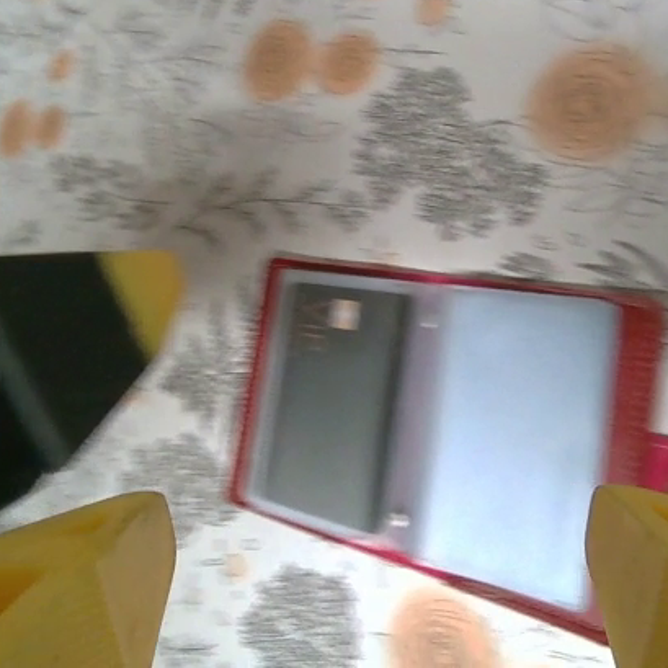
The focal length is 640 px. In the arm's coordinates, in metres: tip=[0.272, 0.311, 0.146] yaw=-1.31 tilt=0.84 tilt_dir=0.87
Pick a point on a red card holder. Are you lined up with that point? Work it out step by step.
Red card holder: at (641, 456)
Where the gripper would land if lowered vertically: (596, 461)
Gap right in the picture ≈ 0.014 m
Gap up in the picture ≈ 0.001 m
Picture right, in the arm's axes = (cos(yaw), sin(yaw)) = (cos(-1.31), sin(-1.31)) = (0.258, -0.966)
Picture up, in the arm's axes = (-sin(yaw), cos(yaw)) = (0.966, 0.258)
Move = gap right × picture right + gap up × picture up = 0.014 × (0.258, -0.966) + 0.001 × (0.966, 0.258) = (0.005, -0.013) m
New position = tip + move = (0.272, 0.311) + (0.005, -0.013) = (0.277, 0.298) m
Distance to move = √(0.005² + (-0.013)²) = 0.014 m
Lined up (within 0.02 m)? 0.014 < 0.02, so yes
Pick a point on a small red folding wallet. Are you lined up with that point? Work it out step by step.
Small red folding wallet: at (438, 418)
Where the gripper would land if lowered vertically: (596, 461)
Gap right in the picture ≈ -0.053 m
Gap up in the picture ≈ 0.013 m
Picture right, in the arm's axes = (cos(yaw), sin(yaw)) = (cos(-1.31), sin(-1.31)) = (0.258, -0.966)
Picture up, in the arm's axes = (-sin(yaw), cos(yaw)) = (0.966, 0.258)
Move = gap right × picture right + gap up × picture up = -0.053 × (0.258, -0.966) + 0.013 × (0.966, 0.258) = (-0.001, 0.055) m
New position = tip + move = (0.272, 0.311) + (-0.001, 0.055) = (0.271, 0.366) m
Distance to move = √((-0.001)² + 0.055²) = 0.055 m
Lined up (within 0.02 m)? 0.055 ≥ 0.02, so no
